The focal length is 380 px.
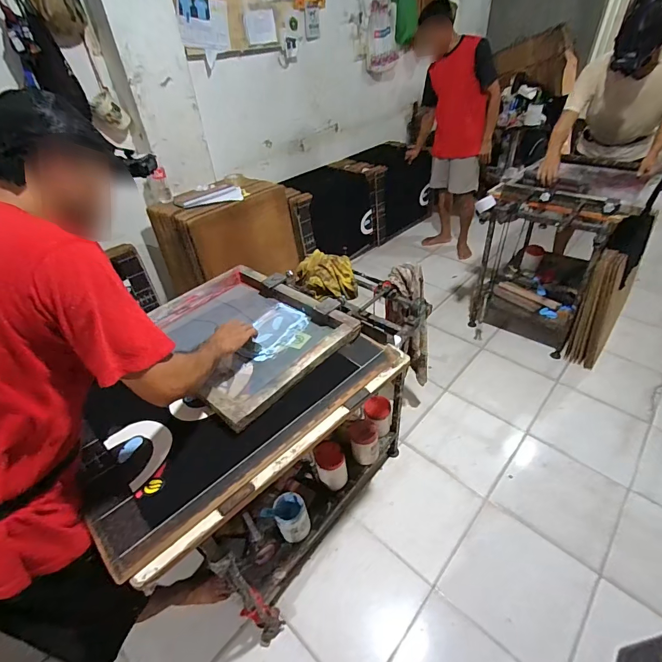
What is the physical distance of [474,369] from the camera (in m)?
2.103

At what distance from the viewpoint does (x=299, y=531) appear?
123.5 centimetres

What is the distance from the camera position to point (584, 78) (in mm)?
2015

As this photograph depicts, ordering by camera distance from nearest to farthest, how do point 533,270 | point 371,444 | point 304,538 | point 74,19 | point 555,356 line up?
point 304,538 → point 371,444 → point 74,19 → point 555,356 → point 533,270

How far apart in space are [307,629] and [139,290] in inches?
73.90

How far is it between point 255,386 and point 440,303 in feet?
5.967

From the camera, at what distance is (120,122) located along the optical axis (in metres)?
1.877

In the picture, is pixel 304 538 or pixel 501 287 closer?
pixel 304 538

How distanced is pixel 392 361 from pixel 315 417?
0.284m

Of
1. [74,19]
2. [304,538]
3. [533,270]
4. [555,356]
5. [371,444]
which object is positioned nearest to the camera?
[304,538]

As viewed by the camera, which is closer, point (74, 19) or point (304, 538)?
point (304, 538)

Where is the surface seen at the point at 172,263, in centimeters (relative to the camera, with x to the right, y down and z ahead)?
(-90.8, -38.5, 217.1)

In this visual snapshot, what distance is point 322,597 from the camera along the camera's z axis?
129.8 centimetres

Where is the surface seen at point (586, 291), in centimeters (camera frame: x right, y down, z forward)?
(126.1, -19.3, 187.1)

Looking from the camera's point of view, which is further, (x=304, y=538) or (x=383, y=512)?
(x=383, y=512)

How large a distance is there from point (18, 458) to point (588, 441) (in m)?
2.076

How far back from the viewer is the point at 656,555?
134.4 cm

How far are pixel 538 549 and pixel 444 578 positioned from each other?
346 mm

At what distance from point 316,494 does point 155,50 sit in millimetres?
2068

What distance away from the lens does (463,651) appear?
1153mm

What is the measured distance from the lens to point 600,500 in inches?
59.61

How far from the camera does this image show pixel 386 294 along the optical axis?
1288 millimetres

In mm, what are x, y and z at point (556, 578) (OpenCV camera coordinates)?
(754, 829, 1268)
